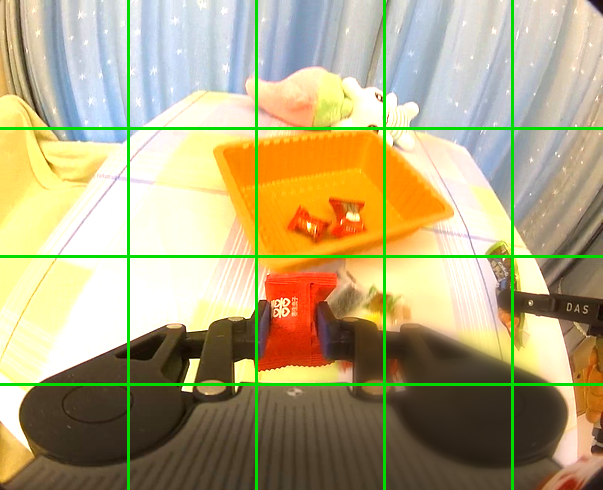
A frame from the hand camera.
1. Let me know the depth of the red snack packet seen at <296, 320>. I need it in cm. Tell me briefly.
Somewhere near 14.7 cm.
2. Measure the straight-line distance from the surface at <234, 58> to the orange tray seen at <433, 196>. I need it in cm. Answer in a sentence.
That's roughly 66.3 cm.
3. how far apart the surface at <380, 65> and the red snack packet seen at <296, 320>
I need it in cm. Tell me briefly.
~73.6 cm
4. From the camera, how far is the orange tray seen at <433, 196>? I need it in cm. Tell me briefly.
35.5 cm, roughly.
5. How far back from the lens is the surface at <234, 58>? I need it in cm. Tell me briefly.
Close to 66.9 cm.
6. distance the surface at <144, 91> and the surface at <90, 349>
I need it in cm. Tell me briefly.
About 85.9 cm apart.
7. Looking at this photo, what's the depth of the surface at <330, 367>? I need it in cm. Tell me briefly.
Looks like 24.2 cm.
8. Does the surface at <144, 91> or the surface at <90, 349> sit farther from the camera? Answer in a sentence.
The surface at <144, 91> sits farther back.
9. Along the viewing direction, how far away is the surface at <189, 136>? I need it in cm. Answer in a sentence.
The surface at <189, 136> sits about 50.3 cm away.
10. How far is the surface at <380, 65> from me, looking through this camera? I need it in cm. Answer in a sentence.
The surface at <380, 65> sits about 62.6 cm away.
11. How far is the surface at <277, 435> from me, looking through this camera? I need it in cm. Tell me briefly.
4.5 cm from the camera.
